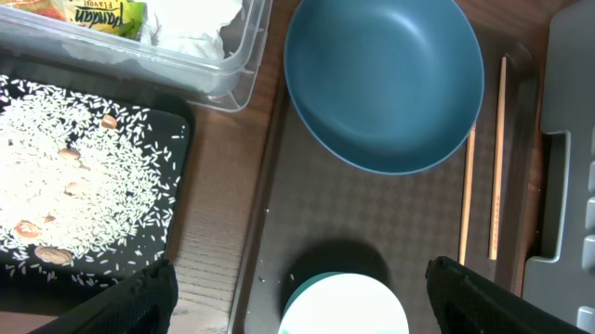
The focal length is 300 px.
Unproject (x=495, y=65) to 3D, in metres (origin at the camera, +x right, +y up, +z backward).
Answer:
(0.237, 0.124, -0.362)

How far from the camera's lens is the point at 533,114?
14.43 inches

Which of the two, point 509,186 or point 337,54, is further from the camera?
point 509,186

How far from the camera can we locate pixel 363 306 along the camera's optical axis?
0.979 feet

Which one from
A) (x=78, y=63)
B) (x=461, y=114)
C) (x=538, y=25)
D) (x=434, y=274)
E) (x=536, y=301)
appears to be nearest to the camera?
(x=434, y=274)

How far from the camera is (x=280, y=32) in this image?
312 mm

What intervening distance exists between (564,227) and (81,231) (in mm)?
481

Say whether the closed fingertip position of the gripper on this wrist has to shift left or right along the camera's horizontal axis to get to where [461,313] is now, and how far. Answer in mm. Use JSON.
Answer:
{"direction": "right", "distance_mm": 42}

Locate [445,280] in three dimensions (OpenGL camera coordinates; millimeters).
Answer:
(40, -31, -82)

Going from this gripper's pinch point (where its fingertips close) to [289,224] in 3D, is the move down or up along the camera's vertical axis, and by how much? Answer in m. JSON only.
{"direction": "down", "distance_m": 0.023}

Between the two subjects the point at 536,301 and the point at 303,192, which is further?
the point at 536,301

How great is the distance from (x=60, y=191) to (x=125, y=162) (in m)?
0.058

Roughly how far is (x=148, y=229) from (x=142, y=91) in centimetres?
12.8

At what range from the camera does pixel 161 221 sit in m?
0.276

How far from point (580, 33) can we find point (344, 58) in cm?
28.3

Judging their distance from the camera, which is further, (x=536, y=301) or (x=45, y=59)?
(x=536, y=301)

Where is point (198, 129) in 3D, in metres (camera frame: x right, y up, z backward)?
(-0.098, 0.037, -0.290)

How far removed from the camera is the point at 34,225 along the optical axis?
10.05 inches

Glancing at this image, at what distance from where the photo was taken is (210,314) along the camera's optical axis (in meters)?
0.283

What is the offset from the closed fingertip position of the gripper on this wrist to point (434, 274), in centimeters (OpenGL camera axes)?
(4.1, 0.2, 0.6)

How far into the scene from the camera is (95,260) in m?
0.262

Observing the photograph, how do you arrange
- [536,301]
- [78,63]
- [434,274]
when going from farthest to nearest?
[536,301] → [78,63] → [434,274]

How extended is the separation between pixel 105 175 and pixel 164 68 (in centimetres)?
11.1

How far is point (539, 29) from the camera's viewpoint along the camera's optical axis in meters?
0.382

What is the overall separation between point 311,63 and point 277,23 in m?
0.056

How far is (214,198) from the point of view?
290 mm

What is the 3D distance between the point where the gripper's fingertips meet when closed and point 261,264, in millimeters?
211
